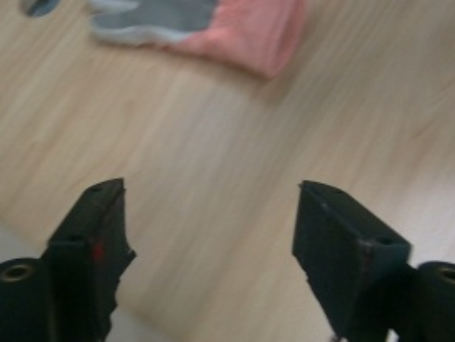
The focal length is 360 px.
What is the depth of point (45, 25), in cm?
37.7
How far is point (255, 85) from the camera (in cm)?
31.2
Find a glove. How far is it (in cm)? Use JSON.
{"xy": [240, 30], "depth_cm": 28.4}
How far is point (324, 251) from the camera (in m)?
0.090
